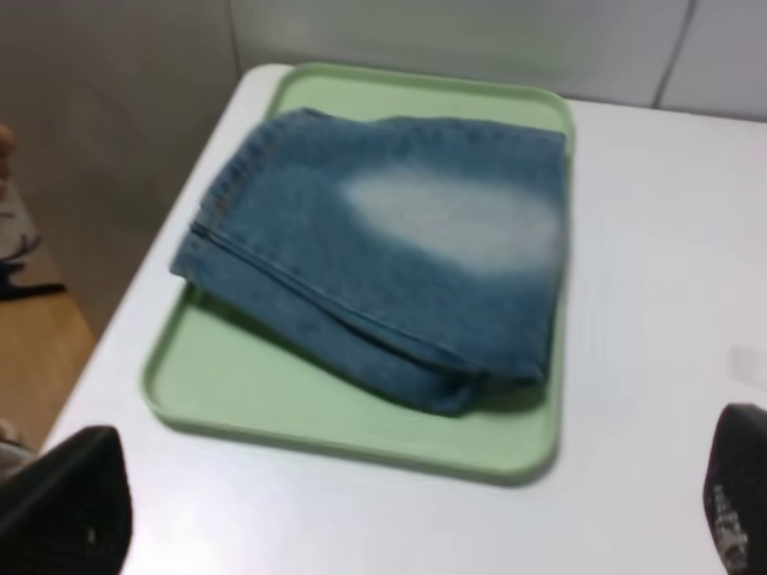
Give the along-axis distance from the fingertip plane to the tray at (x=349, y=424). 26.1 centimeters
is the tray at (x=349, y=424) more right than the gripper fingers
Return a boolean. False
